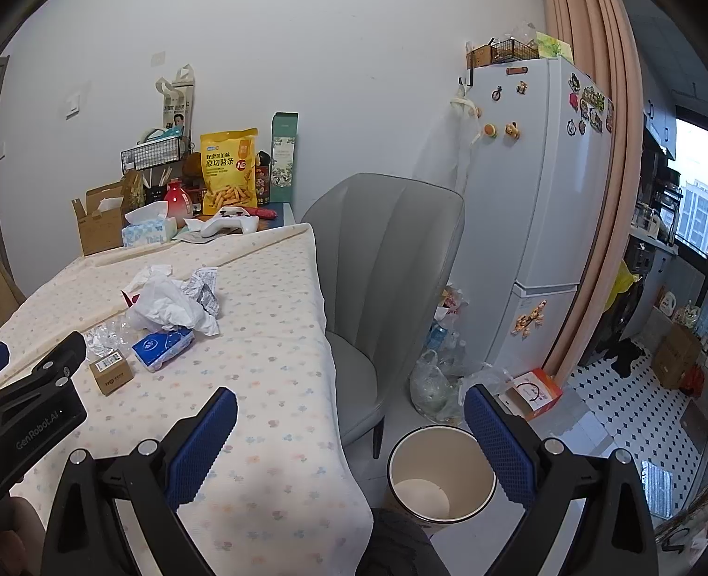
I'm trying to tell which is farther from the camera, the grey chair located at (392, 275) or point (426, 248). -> the grey chair located at (392, 275)
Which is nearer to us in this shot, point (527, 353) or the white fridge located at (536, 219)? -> the white fridge located at (536, 219)
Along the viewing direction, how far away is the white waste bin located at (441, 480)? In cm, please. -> 63.7 centimetres
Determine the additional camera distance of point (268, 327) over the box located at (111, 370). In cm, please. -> 13.9 centimetres
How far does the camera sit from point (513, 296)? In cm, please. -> 94.4 centimetres
